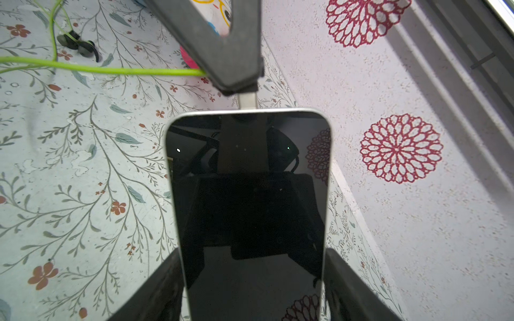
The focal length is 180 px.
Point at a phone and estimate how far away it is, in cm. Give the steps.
Location: (249, 191)
Opposite edges: (175, 217), (326, 213)
Size in the image = √((326 − 175)² + (217 − 213)²) = 151 px
Real size ≈ 8.4 cm
Distance from the camera = focal length × real size ÷ size in the image = 180 × 8.4 ÷ 151 = 10.0 cm
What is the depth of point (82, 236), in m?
0.190
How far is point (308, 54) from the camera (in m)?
0.598
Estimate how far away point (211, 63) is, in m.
0.074
